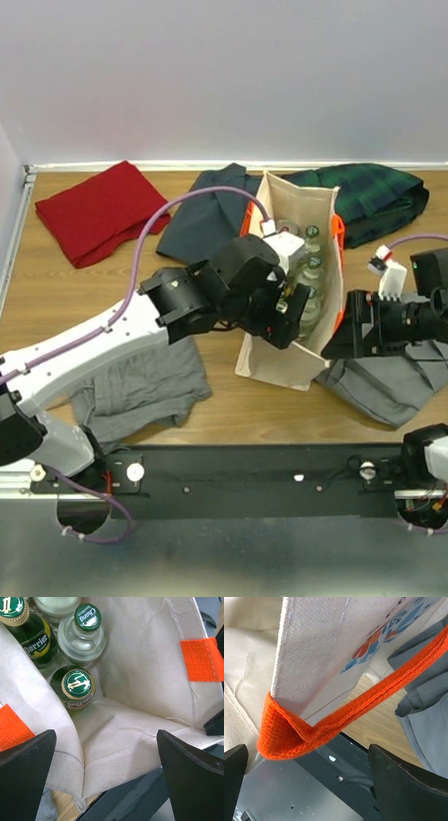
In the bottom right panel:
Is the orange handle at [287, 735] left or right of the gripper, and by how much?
Left: 0.7 centimetres.

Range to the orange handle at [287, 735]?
Approx. 10.0 centimetres.

